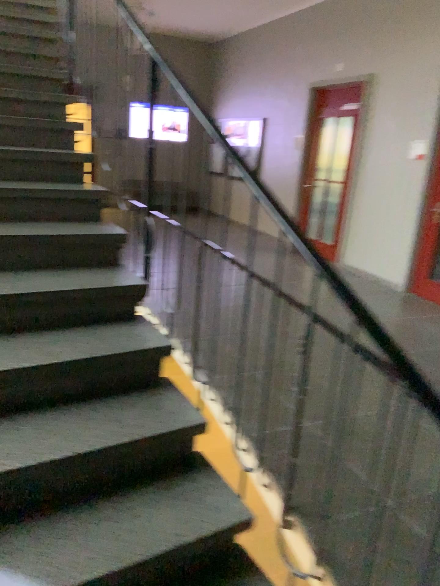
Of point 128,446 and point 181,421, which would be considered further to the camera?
point 181,421

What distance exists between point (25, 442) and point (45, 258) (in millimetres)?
894

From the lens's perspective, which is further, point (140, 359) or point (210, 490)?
point (140, 359)

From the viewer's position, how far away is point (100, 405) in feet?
5.57

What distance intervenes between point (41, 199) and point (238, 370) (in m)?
1.63

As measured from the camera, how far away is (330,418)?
2818mm

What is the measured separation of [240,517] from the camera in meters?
1.44

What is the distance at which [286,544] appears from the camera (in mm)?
1997

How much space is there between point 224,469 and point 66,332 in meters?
0.80

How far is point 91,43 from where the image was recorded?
2957mm

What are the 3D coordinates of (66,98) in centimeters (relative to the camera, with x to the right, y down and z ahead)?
(-95, -118, 303)

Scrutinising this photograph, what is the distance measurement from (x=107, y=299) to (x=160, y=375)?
377 millimetres

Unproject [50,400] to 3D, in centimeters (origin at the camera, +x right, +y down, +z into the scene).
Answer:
(-58, 39, 167)

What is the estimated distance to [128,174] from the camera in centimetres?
239

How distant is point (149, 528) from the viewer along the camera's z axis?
136 centimetres

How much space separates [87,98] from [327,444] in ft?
8.11

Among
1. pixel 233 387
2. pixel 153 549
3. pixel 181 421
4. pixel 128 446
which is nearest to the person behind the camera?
pixel 153 549

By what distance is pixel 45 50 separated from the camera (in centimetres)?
339

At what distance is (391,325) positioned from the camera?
4.39 m

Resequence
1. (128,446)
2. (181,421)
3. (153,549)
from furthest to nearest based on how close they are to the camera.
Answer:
1. (181,421)
2. (128,446)
3. (153,549)

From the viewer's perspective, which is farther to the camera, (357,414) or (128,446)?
(357,414)

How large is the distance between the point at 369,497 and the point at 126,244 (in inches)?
63.1

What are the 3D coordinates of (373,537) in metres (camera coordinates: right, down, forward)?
(0.62, 1.00, 1.94)
